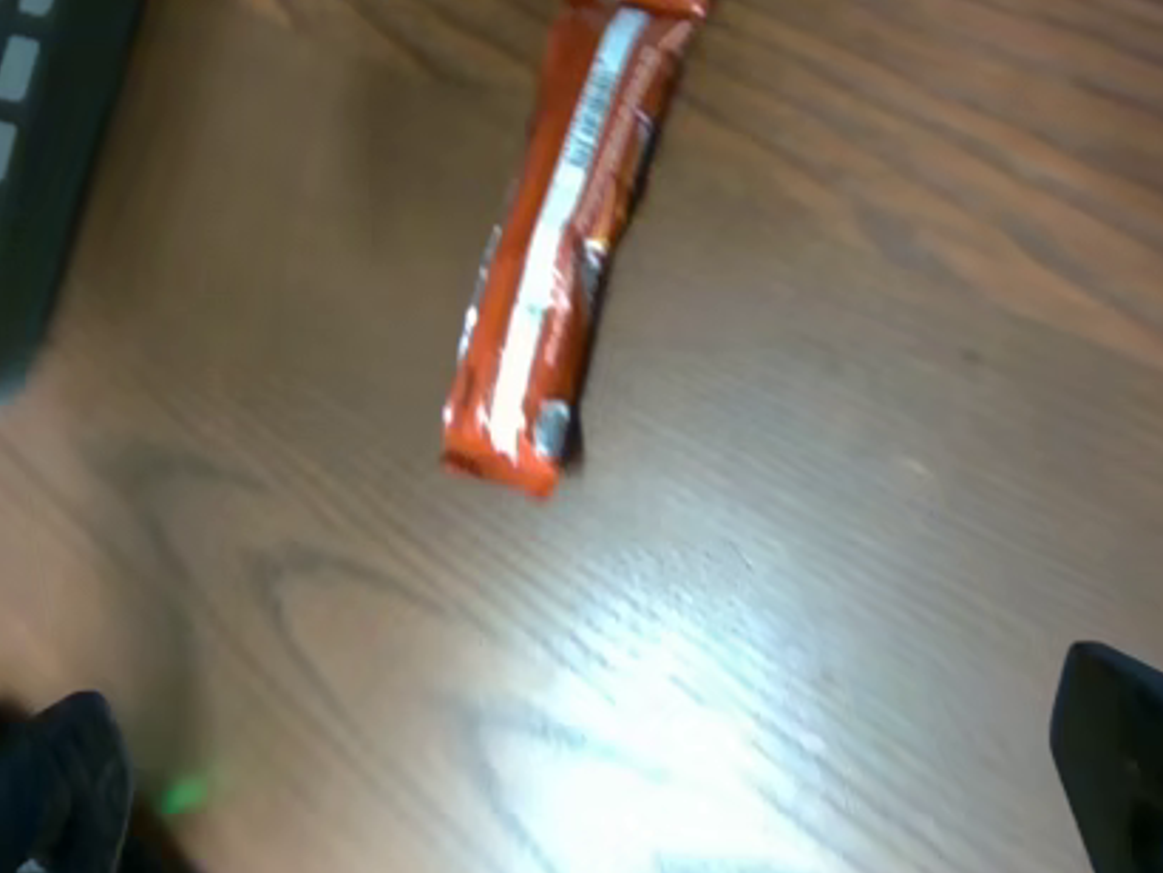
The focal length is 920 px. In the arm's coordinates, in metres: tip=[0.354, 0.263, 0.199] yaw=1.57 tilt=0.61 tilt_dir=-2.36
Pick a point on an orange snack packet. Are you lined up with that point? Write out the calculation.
Orange snack packet: pixel (631, 18)
Spot straight below the gripper: (862, 524)
Offset right in the image: about -0.068 m
Offset up in the image: about 0.158 m
Image right, in the arm's axes = (cos(yaw), sin(yaw)) = (cos(1.57), sin(1.57)) = (0.001, 1.000)
Image up, in the arm's axes = (-sin(yaw), cos(yaw)) = (-1.000, 0.001)
Move = offset right * image right + offset up * image up = -0.068 * (0.001, 1.000) + 0.158 * (-1.000, 0.001) = (-0.158, -0.068) m
Goal = tip + move = (0.354, 0.263) + (-0.158, -0.068) = (0.196, 0.195) m
Length of the move = sqrt((-0.158)^2 + (-0.068)^2) = 0.172 m
Lined up (within 0.02 m)? 0.172 >= 0.02, so no
